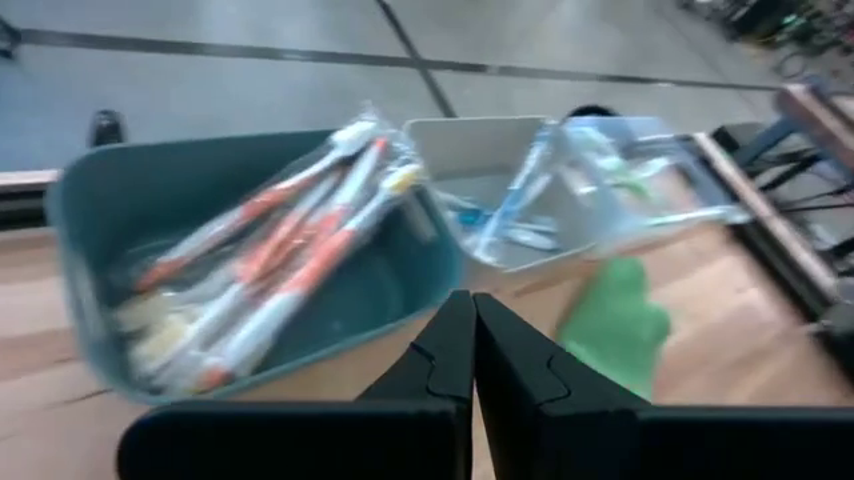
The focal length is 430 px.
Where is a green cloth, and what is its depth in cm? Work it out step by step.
Pixel: (615, 328)
Endpoints: (585, 293), (663, 345)
Size in the image = sqrt((663 - 585)**2 + (345 - 293)**2) = 94 px
True size ~ 8.7 cm
Distance = focal length * true size / size in the image = 430 * 8.7 / 94 = 39.8 cm
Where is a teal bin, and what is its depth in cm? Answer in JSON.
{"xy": [138, 192], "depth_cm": 24.1}
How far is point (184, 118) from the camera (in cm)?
139.2
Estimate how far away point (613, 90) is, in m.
2.90
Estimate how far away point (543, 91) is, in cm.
250.0
